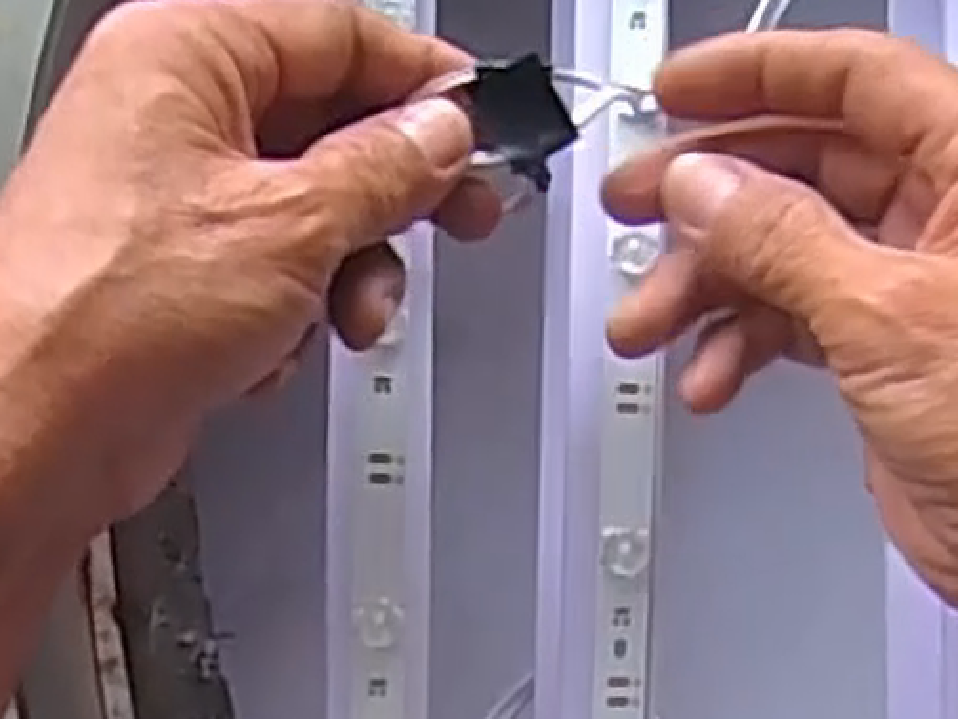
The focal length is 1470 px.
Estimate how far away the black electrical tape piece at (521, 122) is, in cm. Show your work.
Endpoints: (538, 55), (538, 191)
Real span: about 3.0 cm
Span in pixels = 191 - 55 = 136 px
Depth = focal length * real span / span in pixels = 1470 * 3.0 / 136 = 32.4 cm
